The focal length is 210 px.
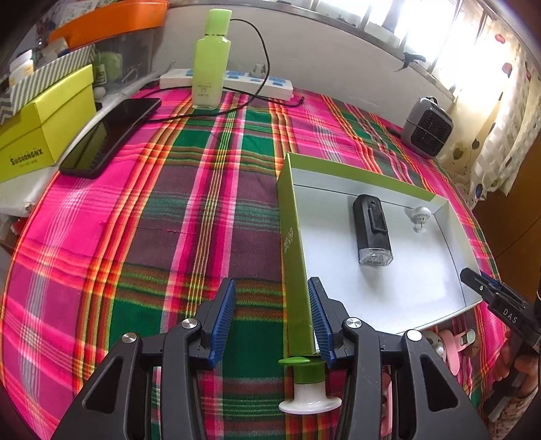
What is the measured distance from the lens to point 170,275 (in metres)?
0.12

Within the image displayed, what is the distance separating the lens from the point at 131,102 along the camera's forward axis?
0.701 feet

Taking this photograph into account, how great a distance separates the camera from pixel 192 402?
4.1 cm

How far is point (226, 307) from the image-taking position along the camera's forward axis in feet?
0.32

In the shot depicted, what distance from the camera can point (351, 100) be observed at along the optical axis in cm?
49.4

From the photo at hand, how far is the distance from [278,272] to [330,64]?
569 millimetres

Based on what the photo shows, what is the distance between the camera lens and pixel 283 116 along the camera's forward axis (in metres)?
0.28

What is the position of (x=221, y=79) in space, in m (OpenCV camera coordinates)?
(-0.068, -0.208, 0.228)

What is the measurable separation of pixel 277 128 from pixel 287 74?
33.6cm

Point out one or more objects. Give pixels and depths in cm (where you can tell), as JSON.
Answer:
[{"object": "phone", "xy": [108, 139], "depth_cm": 16.7}, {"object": "yellow-green box", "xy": [44, 132]}, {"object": "black bike light", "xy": [372, 229], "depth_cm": 16.1}, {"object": "power strip", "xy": [236, 79], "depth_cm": 30.0}, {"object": "green bottle", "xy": [211, 64], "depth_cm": 20.0}, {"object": "white knob", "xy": [418, 217], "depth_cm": 20.8}]

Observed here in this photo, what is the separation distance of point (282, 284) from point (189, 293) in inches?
2.42

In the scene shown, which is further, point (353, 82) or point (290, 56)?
point (353, 82)

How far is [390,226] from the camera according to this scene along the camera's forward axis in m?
0.20

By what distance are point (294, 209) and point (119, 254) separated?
0.13 m

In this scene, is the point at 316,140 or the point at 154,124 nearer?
the point at 154,124

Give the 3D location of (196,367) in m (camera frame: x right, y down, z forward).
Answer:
(-0.029, 0.053, 0.064)

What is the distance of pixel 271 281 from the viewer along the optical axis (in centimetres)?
13.7

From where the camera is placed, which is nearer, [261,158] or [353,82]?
[261,158]
